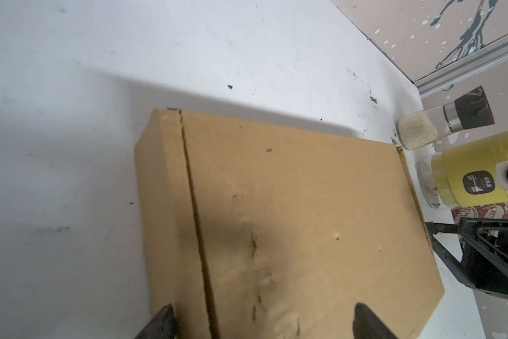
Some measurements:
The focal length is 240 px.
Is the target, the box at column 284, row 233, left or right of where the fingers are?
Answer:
From what I can see, right.
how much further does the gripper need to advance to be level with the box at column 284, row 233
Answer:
Roughly 1.6 in.
